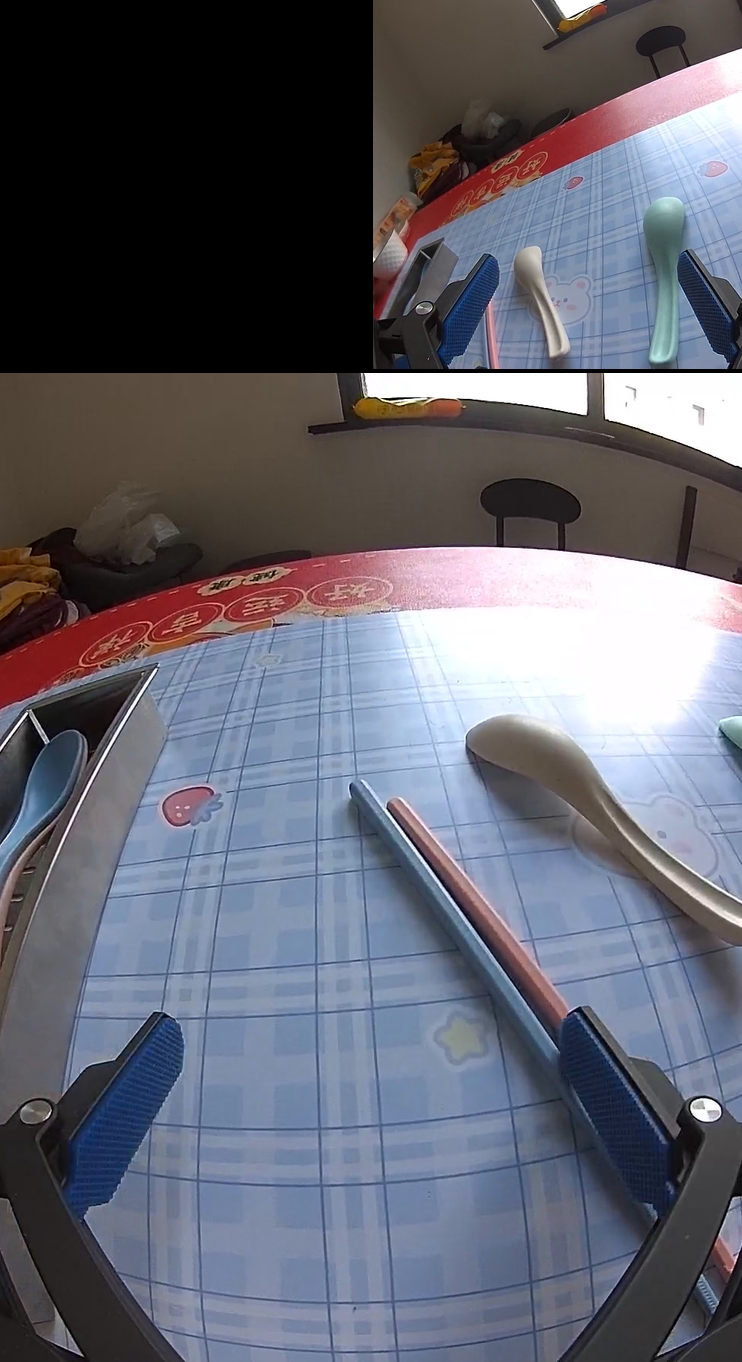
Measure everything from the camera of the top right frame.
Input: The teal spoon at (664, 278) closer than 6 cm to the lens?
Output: No
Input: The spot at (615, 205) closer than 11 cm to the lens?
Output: No
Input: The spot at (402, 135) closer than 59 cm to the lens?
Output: No
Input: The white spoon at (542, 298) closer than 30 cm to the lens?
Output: Yes
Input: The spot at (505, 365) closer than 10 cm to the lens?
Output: No
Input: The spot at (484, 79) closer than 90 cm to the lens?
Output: No
